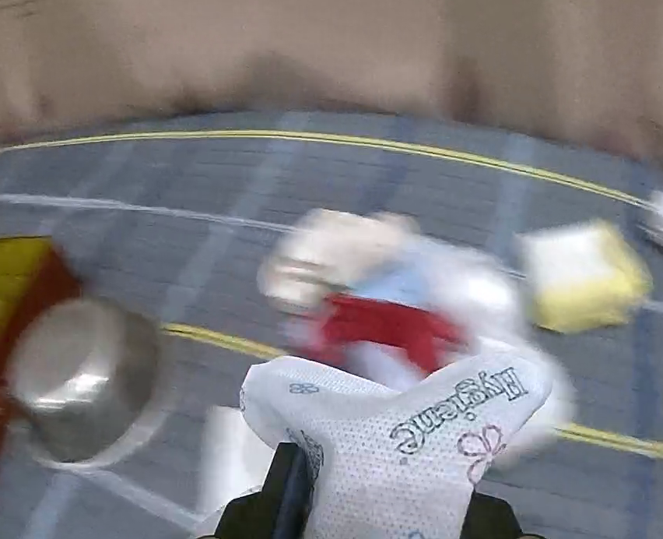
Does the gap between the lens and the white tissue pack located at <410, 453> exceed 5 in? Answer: No.
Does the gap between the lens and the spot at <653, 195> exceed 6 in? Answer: Yes.
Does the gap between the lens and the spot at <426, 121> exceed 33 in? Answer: No.
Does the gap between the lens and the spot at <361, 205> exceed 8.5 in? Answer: Yes.
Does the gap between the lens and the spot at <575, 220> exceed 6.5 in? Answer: Yes.
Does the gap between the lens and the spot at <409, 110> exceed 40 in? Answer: No.
